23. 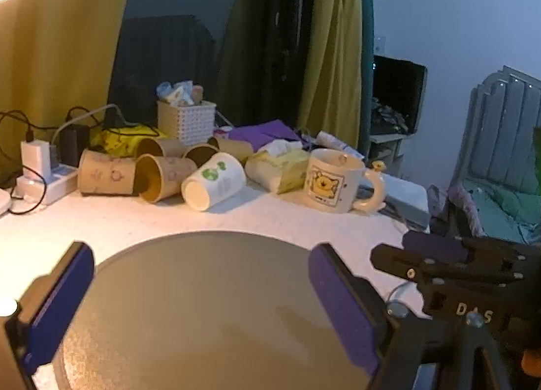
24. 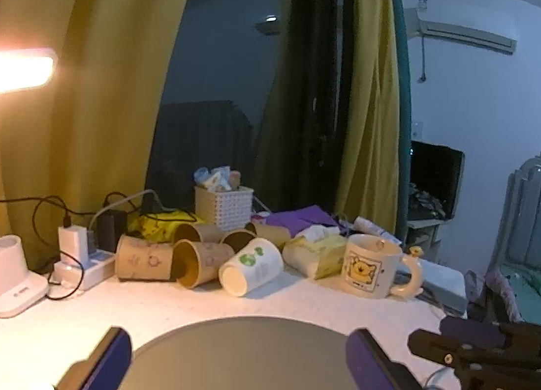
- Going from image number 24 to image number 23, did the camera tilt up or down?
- down
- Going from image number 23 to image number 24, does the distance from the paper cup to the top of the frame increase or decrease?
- increase
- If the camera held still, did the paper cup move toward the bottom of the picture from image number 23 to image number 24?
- yes
